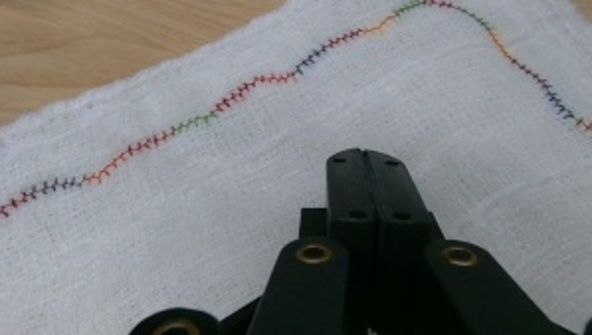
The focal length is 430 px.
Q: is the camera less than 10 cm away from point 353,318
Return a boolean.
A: True
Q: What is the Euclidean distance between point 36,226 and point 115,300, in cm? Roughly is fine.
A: 3 cm.
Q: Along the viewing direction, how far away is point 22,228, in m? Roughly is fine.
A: 0.12 m.
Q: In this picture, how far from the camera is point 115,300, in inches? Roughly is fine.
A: 4 in.
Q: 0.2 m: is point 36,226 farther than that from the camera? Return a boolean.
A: False
